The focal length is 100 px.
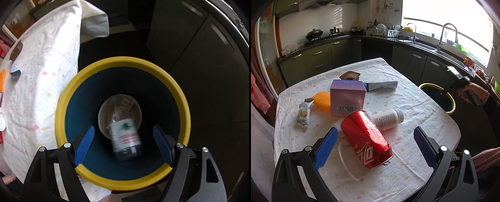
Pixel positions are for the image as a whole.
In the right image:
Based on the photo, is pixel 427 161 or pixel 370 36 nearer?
pixel 427 161

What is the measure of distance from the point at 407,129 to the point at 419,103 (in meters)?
0.123

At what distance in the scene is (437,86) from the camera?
0.477 metres

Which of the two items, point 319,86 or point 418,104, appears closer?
point 418,104

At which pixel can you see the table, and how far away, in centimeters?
(422, 105), 30.0 centimeters

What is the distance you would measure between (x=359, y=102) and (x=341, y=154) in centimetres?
12.7

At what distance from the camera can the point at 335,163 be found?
165 millimetres

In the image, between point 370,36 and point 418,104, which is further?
point 370,36

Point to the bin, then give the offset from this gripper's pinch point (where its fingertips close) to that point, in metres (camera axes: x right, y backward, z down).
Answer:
(451, 99), offset (0.428, -0.270, -0.050)

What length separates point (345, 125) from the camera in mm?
171

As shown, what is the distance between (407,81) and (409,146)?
292 mm

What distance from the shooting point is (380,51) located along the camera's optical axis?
3.518 feet

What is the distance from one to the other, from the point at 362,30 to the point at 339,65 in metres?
0.819

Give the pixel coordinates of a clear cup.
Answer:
(344,165)

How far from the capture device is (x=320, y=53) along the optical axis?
3.789 ft

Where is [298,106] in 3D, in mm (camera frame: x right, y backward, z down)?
(-281, -274, 14)

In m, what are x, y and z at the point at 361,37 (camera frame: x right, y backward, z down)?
(-0.190, -1.171, -0.961)

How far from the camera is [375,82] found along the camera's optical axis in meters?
0.385

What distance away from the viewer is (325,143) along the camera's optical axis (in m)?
0.079

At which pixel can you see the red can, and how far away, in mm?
(366, 139), 147 mm

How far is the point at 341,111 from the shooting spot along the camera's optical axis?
0.704ft
